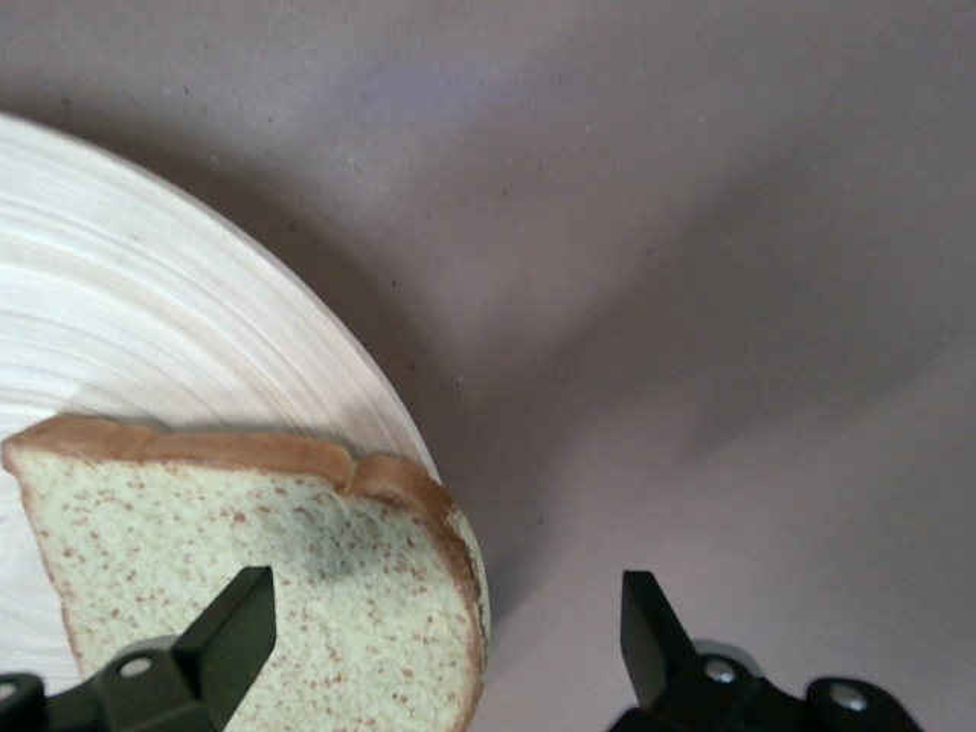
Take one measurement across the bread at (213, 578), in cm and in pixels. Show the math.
Physical span ≈ 13.4 cm
Edges: (45, 564), (487, 603)
Span in the image = √((487 − 45)² + (603 − 564)²) = 444 px
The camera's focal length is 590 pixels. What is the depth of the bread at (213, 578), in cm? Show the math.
Distance from the camera = focal length × physical span / span in the image = 590 × 13.4 / 444 = 17.8 cm
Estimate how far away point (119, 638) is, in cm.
18.3
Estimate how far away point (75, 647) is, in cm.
18.6
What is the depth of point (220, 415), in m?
0.18
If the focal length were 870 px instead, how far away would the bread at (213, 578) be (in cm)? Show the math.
Distance from the camera = focal length × physical span / span in the image = 870 × 13.4 / 444 = 26.3 cm
